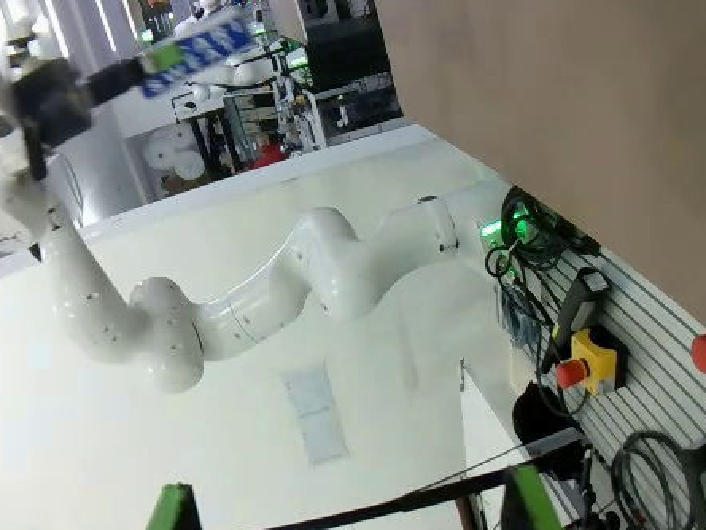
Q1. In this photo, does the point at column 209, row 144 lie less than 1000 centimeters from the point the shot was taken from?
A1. yes

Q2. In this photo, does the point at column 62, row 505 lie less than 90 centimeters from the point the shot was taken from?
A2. no

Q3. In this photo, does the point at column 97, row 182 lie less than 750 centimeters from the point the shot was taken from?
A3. yes

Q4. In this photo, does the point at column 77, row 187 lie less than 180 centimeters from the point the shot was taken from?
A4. no

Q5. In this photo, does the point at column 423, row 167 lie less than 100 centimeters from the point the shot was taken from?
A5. no

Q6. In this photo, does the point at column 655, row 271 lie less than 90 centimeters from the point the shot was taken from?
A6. yes

